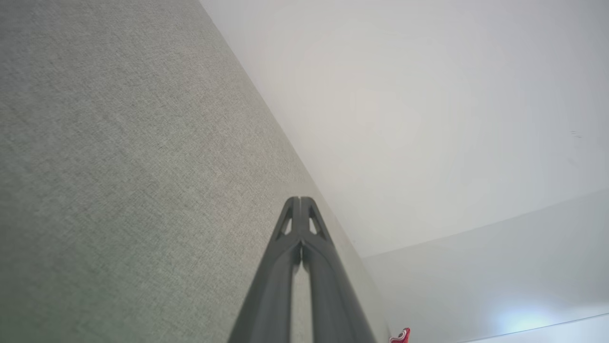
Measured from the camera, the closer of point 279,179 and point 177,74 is point 177,74.
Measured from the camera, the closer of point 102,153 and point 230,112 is point 102,153.
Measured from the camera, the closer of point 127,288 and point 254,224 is point 127,288.
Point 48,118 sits 13.0 centimetres from the camera.
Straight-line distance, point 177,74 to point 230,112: 7.8 centimetres.
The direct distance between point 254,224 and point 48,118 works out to 18.4 centimetres.
